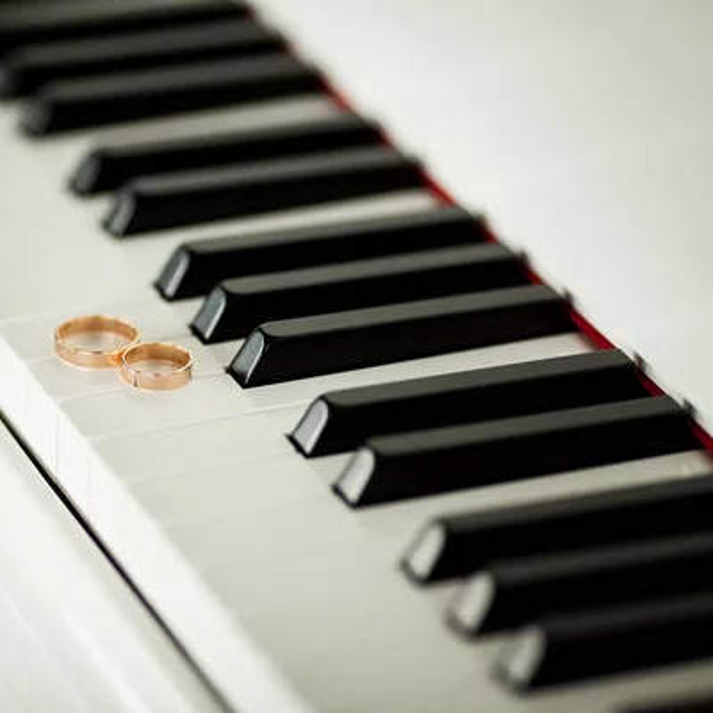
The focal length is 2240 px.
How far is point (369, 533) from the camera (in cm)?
54.4
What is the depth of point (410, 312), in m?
0.614
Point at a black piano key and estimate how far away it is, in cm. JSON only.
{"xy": [512, 450], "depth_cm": 56.2}
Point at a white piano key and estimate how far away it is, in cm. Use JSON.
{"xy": [282, 394], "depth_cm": 59.3}
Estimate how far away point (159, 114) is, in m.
0.751
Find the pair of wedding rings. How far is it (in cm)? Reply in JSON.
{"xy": [122, 352], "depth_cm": 60.2}
